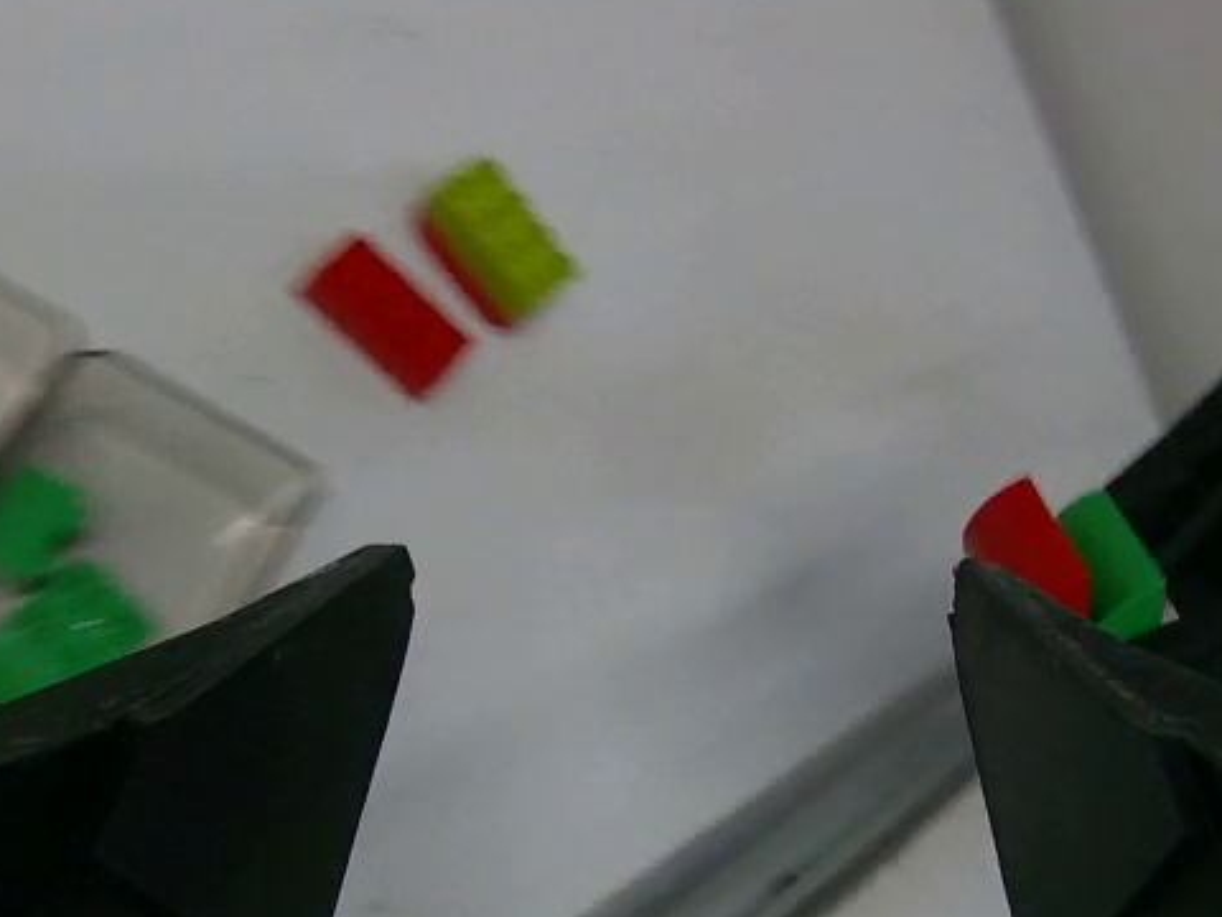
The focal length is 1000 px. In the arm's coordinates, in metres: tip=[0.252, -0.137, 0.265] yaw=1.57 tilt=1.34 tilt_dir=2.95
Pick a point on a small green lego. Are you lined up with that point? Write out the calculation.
Small green lego: pixel (11, 533)
Going straight down, the gripper lands at: (233, 739)
Offset right in the picture ≈ -0.077 m
Offset up in the picture ≈ 0.048 m
Picture right, in the arm's axes = (cos(yaw), sin(yaw)) = (cos(1.57), sin(1.57)) = (0.001, 1.000)
Picture up, in the arm's axes = (-sin(yaw), cos(yaw)) = (-1.000, 0.001)
Move = offset right × picture right + offset up × picture up = -0.077 × (0.001, 1.000) + 0.048 × (-1.000, 0.001) = (-0.048, -0.077) m
Goal = tip + move = (0.252, -0.137) + (-0.048, -0.077) = (0.204, -0.214) m
Distance to move = √((-0.048)² + (-0.077)²) = 0.091 m
Lined up (within 0.02 m)? 0.091 ≥ 0.02, so no
